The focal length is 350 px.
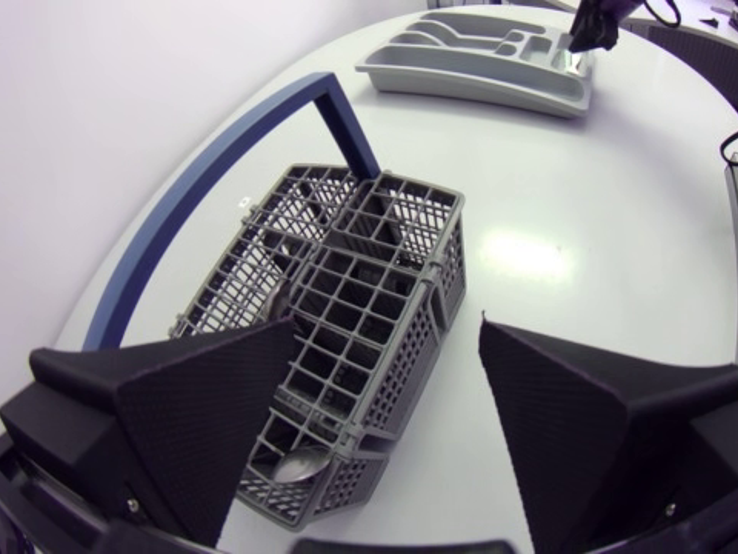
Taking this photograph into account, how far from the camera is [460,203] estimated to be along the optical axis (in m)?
0.206

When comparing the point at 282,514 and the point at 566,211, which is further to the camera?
the point at 566,211

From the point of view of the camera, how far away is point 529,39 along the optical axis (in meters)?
0.445

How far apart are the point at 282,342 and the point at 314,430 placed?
0.083 metres

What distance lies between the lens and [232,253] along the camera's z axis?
0.789 feet

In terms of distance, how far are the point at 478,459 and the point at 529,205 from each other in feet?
0.826

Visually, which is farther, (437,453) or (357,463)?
(437,453)

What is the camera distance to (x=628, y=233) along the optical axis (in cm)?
28.0

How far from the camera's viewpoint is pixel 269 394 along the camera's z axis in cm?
9.7

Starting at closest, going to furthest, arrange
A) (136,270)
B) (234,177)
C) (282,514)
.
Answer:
(136,270) < (282,514) < (234,177)

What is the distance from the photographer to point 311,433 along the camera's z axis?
0.159 metres

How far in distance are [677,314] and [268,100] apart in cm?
36.0

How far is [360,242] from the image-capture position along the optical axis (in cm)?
21.2

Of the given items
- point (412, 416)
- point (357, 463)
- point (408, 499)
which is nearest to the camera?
point (357, 463)

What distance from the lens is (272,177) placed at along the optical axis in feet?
1.538

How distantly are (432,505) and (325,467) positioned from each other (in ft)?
0.442

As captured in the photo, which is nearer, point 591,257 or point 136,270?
point 136,270

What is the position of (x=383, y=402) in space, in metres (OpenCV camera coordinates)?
(0.007, 0.072, 0.192)

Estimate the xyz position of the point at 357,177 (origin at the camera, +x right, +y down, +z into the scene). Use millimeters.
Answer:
(-9, -68, 234)

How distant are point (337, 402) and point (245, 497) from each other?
7.4 centimetres

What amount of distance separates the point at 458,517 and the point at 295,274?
0.212m

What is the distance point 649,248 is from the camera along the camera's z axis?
26.5cm

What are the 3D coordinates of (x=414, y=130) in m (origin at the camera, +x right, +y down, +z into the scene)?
(0.060, -0.200, 0.442)
